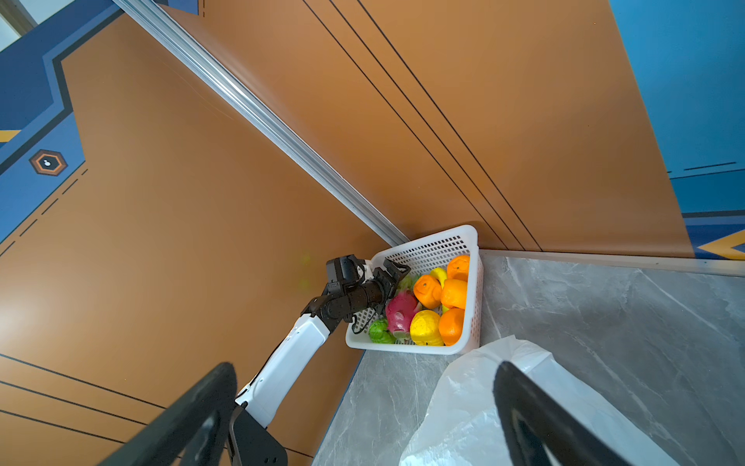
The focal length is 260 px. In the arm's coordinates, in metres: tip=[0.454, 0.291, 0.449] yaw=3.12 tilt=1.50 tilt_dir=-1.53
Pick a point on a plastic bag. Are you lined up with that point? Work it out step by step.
Plastic bag: pixel (459, 435)
Spot straight below the gripper: below the picture
Error right in the picture ≈ -0.063 m
Error up in the picture ≈ 0.050 m
Picture right, in the arm's axes = (cos(yaw), sin(yaw)) = (cos(3.12), sin(3.12)) = (-1.000, 0.022)
Picture up, in the arm's axes = (-sin(yaw), cos(yaw)) = (-0.022, -1.000)
Move = error right × picture right + error up × picture up = -0.063 × (-1.000, 0.022) + 0.050 × (-0.022, -1.000) = (0.062, -0.051) m
Target = tip + move = (0.454, 0.291) + (0.062, -0.051) = (0.516, 0.240) m
Distance to move = √(0.062² + (-0.051)²) = 0.080 m
Lined up (within 0.02 m)? 0.080 ≥ 0.02, so no
